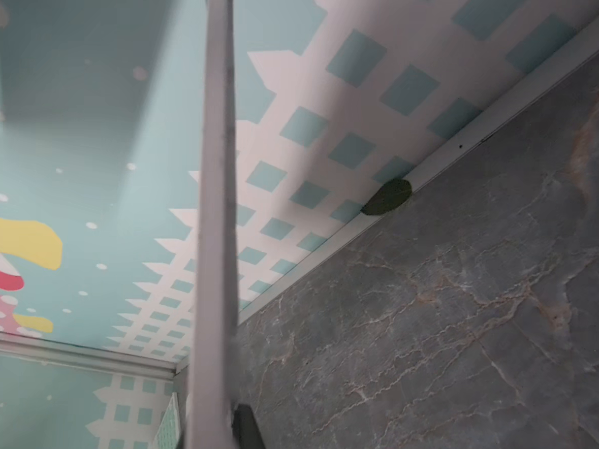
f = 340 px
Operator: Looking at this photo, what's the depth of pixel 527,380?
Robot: ~20.7 cm.
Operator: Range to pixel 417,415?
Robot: ~24.6 cm.
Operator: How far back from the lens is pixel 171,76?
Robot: ~25.2 cm.
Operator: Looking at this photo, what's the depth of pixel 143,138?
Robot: ~28.6 cm.
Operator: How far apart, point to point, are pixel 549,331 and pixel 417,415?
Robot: ~9.2 cm.
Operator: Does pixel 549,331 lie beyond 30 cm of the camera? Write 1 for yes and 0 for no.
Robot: 0
